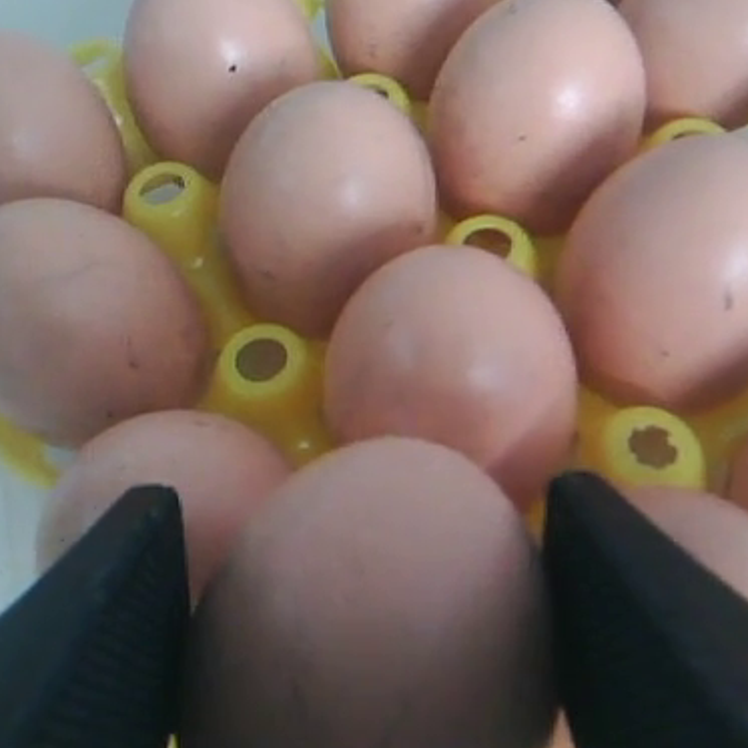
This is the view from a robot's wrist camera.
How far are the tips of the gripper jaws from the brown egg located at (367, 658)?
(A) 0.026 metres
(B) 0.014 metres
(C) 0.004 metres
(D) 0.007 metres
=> A
